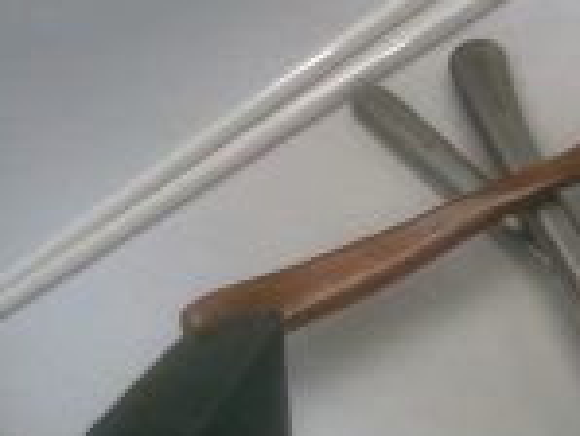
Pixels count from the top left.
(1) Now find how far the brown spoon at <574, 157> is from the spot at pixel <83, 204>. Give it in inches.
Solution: Approximately 6in.
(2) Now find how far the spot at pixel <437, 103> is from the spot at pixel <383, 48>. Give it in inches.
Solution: Approximately 1in.
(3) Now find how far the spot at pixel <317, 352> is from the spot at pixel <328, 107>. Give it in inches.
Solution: Approximately 3in.
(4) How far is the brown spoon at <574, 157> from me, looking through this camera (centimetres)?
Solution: Approximately 21cm.
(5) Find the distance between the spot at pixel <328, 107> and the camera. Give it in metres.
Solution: Approximately 0.27m.
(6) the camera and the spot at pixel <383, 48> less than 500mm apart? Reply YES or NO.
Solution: YES.
